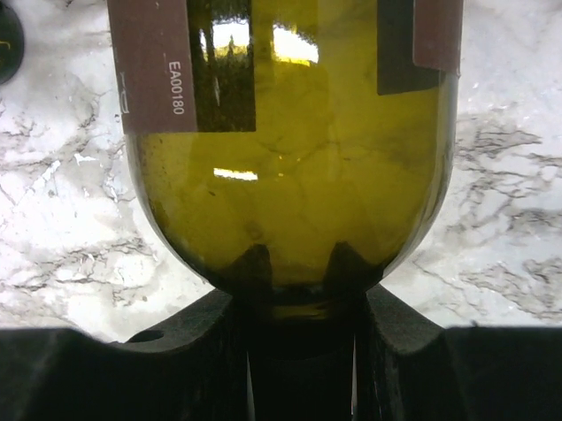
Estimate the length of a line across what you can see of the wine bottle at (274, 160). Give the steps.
Actual size ≈ 7.9 cm
Edges: (130, 160), (450, 160)
Apparent size = 450 - 130 = 320 px
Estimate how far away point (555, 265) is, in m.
0.25
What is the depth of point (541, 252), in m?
0.25
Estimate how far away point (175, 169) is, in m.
0.08
